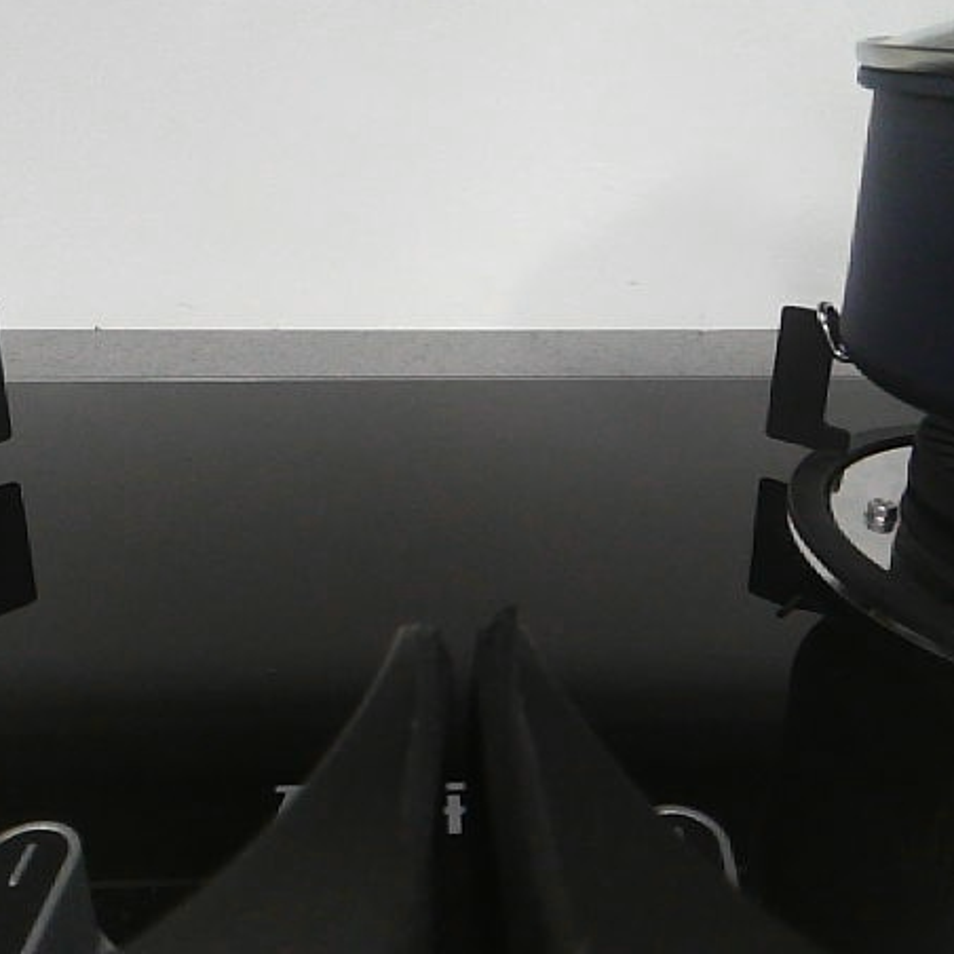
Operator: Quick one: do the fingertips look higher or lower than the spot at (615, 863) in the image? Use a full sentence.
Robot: The fingertips are higher in the image.
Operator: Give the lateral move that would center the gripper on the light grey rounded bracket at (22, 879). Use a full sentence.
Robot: The side-to-side move that centers the gripper on the light grey rounded bracket at (22, 879) is 6.5 cm left.
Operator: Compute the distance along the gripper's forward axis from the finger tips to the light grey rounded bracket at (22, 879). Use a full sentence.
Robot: Looking down the gripper's axis, the fingertips are behind the light grey rounded bracket at (22, 879) by 2.5 cm.
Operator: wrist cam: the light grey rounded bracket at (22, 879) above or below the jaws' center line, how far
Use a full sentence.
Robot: Aligning the fingers with the light grey rounded bracket at (22, 879), as seen in the wrist camera, takes a vertical move of 4.8 cm down.
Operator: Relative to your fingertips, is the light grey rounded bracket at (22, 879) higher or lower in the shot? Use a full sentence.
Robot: In the shot, the light grey rounded bracket at (22, 879) appears lower than the fingertips.
